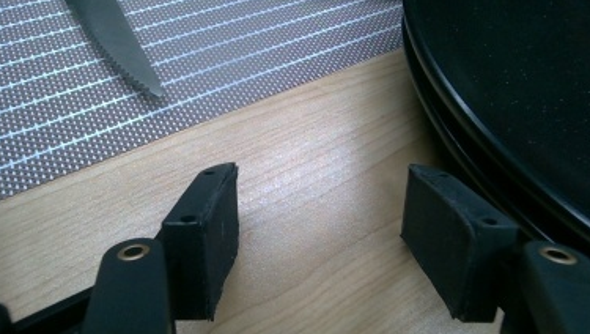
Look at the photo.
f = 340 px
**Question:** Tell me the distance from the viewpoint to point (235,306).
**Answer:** 0.096m.

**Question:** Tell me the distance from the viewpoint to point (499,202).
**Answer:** 0.092m.

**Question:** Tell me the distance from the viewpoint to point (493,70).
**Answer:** 0.128m.

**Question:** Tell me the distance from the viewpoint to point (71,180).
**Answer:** 0.111m.

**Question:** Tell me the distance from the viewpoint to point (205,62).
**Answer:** 0.146m.

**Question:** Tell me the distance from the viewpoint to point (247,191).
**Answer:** 0.116m.

